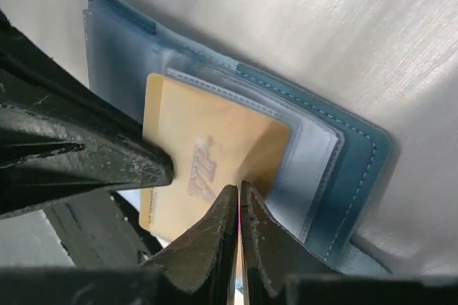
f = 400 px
(1) If this image were displayed normally, would the part of the card holder @ [353, 176] show up on the left or right half?
A: left
B: right
Solution: B
(2) As a diptych made by cutting this image in two, which panel omits the part of the card holder @ [353, 176], right or left?
A: right
B: left
Solution: B
